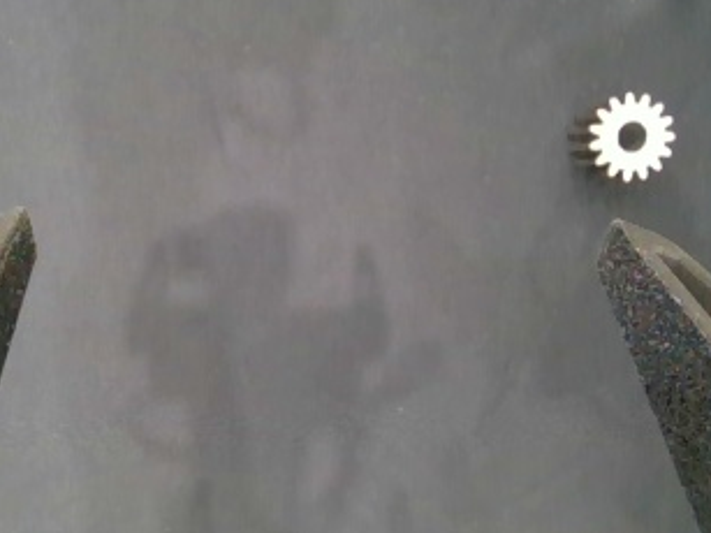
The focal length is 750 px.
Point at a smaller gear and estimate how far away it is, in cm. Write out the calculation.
Location: (621, 137)
Edge pixels: (593, 165), (664, 113)
Apparent span = √((664 − 593)² + (165 − 113)²) = 88 px
Physical span ≈ 4.3 cm
Distance from the camera = focal length × physical span ÷ apparent span = 750 × 4.3 ÷ 88 = 36.6 cm
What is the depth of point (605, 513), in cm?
40.8
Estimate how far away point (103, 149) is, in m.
0.39
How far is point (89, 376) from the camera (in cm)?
39.6
